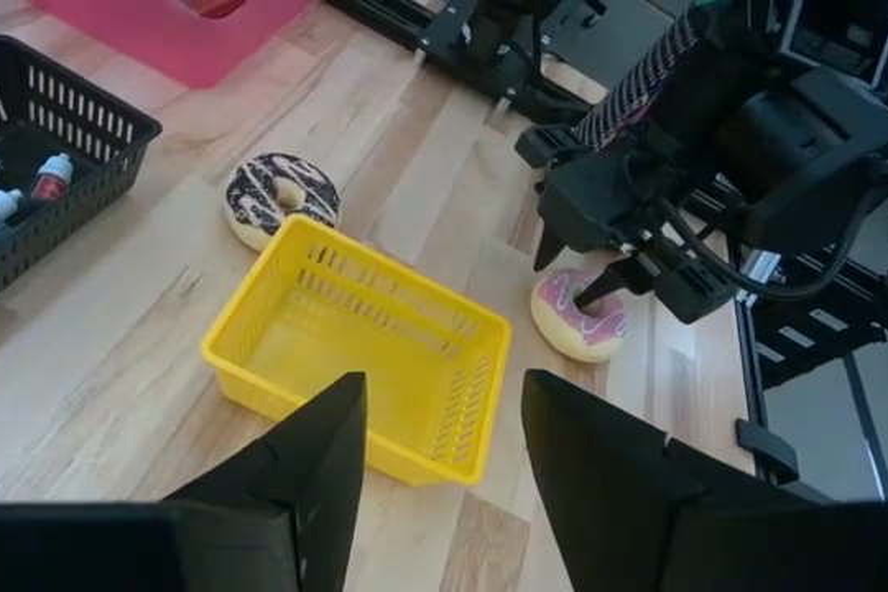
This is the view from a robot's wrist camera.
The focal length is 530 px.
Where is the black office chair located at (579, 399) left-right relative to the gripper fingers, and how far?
not in this picture
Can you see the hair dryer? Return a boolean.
false
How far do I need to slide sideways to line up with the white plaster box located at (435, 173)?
can't see any white plaster box
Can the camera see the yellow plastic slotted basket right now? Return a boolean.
true
